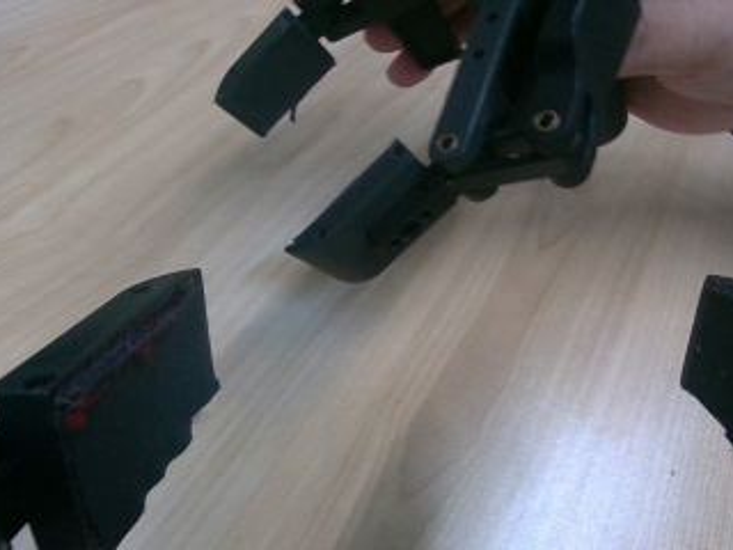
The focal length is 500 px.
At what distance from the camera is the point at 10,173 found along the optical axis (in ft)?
0.75

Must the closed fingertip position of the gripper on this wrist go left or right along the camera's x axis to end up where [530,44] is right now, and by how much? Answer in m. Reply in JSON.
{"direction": "right", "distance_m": 0.022}

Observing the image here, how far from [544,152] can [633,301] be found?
0.486 ft

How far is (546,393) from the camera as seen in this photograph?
0.19m

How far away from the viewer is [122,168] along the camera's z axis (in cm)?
23.5

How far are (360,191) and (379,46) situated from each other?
9.1 cm

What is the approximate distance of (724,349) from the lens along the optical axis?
7.7 centimetres

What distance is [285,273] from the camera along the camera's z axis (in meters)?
0.21

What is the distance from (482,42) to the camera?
0.12 meters

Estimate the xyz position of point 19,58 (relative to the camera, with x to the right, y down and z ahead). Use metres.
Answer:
(-0.181, -0.114, 0.272)

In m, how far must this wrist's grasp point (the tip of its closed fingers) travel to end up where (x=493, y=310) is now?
0.10

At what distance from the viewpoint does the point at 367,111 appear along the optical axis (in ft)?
0.90

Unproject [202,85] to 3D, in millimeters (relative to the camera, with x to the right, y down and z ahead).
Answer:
(-88, -102, 273)

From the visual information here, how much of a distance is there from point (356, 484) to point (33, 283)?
0.471ft

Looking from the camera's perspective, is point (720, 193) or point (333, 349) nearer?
point (333, 349)

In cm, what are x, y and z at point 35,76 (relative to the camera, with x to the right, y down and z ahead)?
(-16.9, -10.2, 26.6)

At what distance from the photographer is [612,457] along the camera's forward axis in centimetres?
17.6

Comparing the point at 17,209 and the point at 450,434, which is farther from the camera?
the point at 17,209

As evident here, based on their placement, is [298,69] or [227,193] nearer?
[298,69]

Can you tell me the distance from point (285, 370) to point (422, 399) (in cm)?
5.2

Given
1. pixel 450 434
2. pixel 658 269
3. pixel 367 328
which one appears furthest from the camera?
pixel 658 269

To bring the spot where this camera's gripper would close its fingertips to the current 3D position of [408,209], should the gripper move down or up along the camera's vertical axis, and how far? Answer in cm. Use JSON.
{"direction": "up", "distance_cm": 2.3}

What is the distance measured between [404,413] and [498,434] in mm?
35

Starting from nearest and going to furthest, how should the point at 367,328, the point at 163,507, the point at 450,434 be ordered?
the point at 163,507
the point at 450,434
the point at 367,328

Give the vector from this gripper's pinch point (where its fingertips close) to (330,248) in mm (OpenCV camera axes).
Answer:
(-26, -14, 9)

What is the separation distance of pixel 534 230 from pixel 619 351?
0.226ft

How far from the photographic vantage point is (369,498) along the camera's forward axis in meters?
0.16
